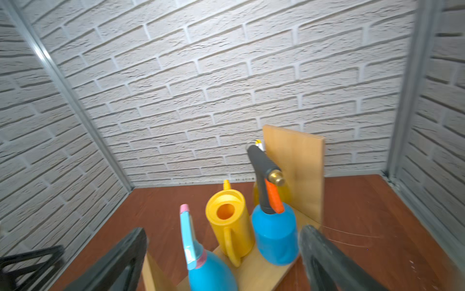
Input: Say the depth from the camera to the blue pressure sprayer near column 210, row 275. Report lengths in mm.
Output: 270 millimetres
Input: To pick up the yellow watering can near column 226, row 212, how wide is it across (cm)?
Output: 8.5 centimetres
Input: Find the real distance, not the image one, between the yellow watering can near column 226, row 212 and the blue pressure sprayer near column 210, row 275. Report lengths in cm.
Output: 13.2 centimetres
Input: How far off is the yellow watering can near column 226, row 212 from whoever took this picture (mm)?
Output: 390 millimetres
